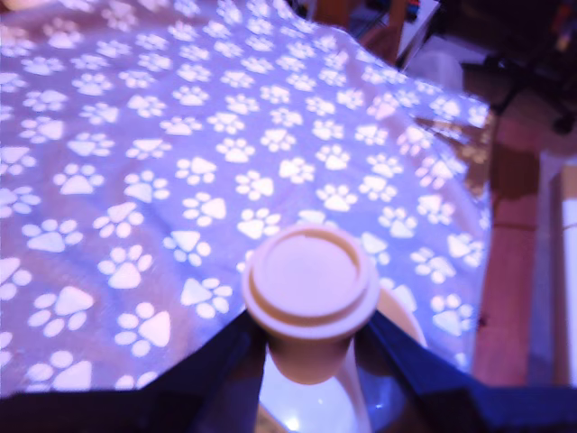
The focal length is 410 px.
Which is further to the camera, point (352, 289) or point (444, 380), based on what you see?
point (352, 289)

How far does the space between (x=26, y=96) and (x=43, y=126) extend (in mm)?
47

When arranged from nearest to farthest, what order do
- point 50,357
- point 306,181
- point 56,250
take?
point 50,357 → point 56,250 → point 306,181

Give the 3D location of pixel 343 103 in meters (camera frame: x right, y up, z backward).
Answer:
(0.056, 0.127, -0.441)

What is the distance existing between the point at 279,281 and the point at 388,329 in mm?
30

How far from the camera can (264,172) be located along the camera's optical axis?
13.64 inches

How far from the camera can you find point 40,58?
0.39 m

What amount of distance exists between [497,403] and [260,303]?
5.7 centimetres

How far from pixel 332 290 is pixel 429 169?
0.31 meters

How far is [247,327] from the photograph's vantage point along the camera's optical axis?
0.345 ft

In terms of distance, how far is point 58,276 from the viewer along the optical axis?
249mm

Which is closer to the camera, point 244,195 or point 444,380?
point 444,380

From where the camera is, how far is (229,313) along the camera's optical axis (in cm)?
25.0

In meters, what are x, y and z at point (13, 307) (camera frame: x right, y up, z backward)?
(-0.158, -0.050, -0.233)

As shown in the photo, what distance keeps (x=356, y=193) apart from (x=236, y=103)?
0.508 ft

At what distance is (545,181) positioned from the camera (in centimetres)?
41.0

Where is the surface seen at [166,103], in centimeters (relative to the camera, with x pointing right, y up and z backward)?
(-11.8, 11.0, -38.3)

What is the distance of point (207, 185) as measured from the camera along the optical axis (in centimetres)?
32.4

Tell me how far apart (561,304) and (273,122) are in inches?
11.23

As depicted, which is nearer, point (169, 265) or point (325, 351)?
point (325, 351)

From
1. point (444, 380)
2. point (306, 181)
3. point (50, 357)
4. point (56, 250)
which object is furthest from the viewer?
point (306, 181)

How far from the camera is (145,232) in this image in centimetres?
27.9

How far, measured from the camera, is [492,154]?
42.6 centimetres
